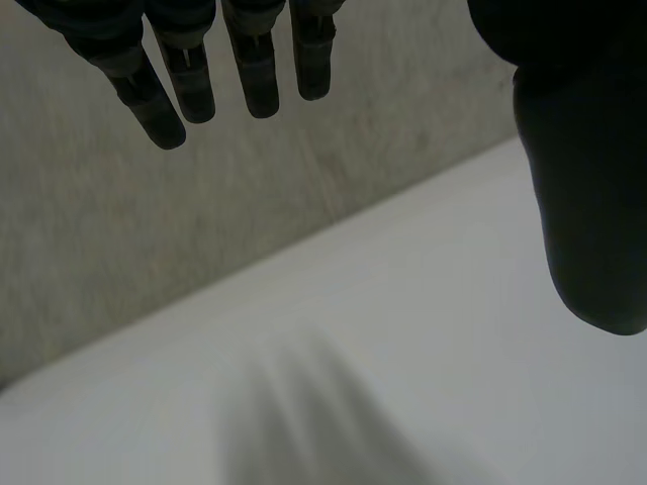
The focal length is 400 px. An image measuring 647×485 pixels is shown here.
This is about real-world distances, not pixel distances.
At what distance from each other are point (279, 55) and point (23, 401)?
62.7 cm

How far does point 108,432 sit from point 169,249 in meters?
0.309

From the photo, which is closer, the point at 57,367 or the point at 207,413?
the point at 207,413

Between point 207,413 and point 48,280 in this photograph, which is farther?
point 48,280

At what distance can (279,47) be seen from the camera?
0.639 meters

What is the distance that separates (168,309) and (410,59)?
23.62 inches

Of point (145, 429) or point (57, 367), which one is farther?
point (57, 367)

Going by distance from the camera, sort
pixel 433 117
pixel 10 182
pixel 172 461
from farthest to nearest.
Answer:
pixel 433 117 > pixel 10 182 > pixel 172 461

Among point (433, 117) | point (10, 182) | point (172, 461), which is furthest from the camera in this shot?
point (433, 117)

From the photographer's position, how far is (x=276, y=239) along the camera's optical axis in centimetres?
70.3

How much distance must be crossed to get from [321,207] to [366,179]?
3.89 inches

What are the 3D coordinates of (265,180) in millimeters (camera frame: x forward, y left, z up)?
(677, 101, 112)

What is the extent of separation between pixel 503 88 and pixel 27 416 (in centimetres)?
95.1

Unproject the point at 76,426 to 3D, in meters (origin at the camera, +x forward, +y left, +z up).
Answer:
(0.436, 0.275, -0.201)

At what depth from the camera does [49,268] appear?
0.598 meters

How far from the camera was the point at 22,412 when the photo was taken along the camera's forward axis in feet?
1.652

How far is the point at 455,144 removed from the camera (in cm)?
77.9

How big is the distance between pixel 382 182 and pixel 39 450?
2.047ft

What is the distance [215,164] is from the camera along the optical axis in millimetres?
645

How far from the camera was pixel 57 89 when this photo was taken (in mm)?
554

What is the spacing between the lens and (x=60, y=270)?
0.603 meters

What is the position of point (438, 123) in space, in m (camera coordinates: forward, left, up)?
(0.758, -0.218, 0.234)

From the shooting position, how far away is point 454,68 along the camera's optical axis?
2.445 ft
